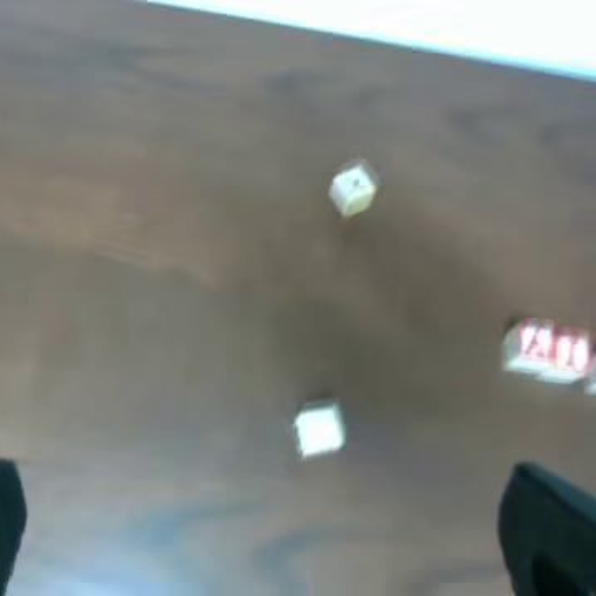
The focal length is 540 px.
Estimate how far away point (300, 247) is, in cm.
51.1
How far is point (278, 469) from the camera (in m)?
0.429
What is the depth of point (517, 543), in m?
0.089
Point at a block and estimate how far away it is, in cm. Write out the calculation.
Pixel: (355, 184)
Opposite edges: (343, 168), (364, 209)
Size in the image = √((364 − 343)² + (209 − 168)²) = 46 px
True size ≈ 4.4 cm
Distance from the camera = focal length × true size / size in the image = 540 × 4.4 / 46 = 51.7 cm
